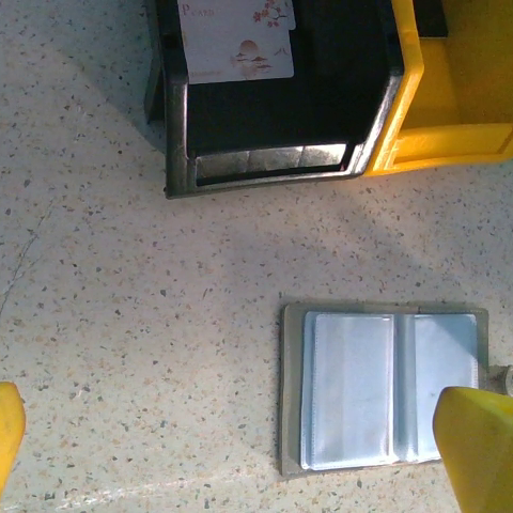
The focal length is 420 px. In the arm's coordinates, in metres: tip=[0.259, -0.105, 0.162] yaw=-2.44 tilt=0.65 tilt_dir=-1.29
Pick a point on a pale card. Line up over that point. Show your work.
Pale card: at (237, 43)
Spot straight below the gripper: (150, 344)
Gap right in the image ≈ 0.050 m
Gap up in the image ≈ 0.187 m
Image right, in the arm's axes = (cos(yaw), sin(yaw)) = (cos(-2.44), sin(-2.44)) = (-0.764, -0.645)
Image up, in the arm's axes = (-sin(yaw), cos(yaw)) = (0.645, -0.764)
Move = gap right · image right + gap up · image up = 0.050 · (-0.764, -0.645) + 0.187 · (0.645, -0.764) = (0.082, -0.175) m
Goal = tip + move = (0.259, -0.105) + (0.082, -0.175) = (0.341, -0.280) m
Distance to move = √(0.082² + (-0.175)²) = 0.193 m
Lined up already (within 0.02 m)? 0.193 ≥ 0.02, so no
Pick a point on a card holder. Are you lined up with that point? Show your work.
Card holder: at (381, 390)
Spot straight below the gripper: (150, 344)
Gap right in the image ≈ 0.145 m
Gap up in the image ≈ -0.031 m
Image right, in the arm's axes = (cos(yaw), sin(yaw)) = (cos(-2.44), sin(-2.44)) = (-0.764, -0.645)
Image up, in the arm's axes = (-sin(yaw), cos(yaw)) = (0.645, -0.764)
Move = gap right · image right + gap up · image up = 0.145 · (-0.764, -0.645) + (-0.031) · (0.645, -0.764) = (-0.131, -0.070) m
Goal = tip + move = (0.259, -0.105) + (-0.131, -0.070) = (0.128, -0.175) m
Distance to move = √((-0.131)² + (-0.070)²) = 0.149 m
Lined up (within 0.02 m)? 0.149 ≥ 0.02, so no
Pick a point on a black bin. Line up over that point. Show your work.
Black bin: at (274, 171)
Spot straight below the gripper: (150, 344)
Gap right in the image ≈ 0.062 m
Gap up in the image ≈ 0.097 m
Image right, in the arm's axes = (cos(yaw), sin(yaw)) = (cos(-2.44), sin(-2.44)) = (-0.764, -0.645)
Image up, in the arm's axes = (-sin(yaw), cos(yaw)) = (0.645, -0.764)
Move = gap right · image right + gap up · image up = 0.062 · (-0.764, -0.645) + 0.097 · (0.645, -0.764) = (0.015, -0.114) m
Goal = tip + move = (0.259, -0.105) + (0.015, -0.114) = (0.274, -0.219) m
Distance to move = √(0.015² + (-0.114)²) = 0.115 m
Lined up already (within 0.02 m)? 0.115 ≥ 0.02, so no
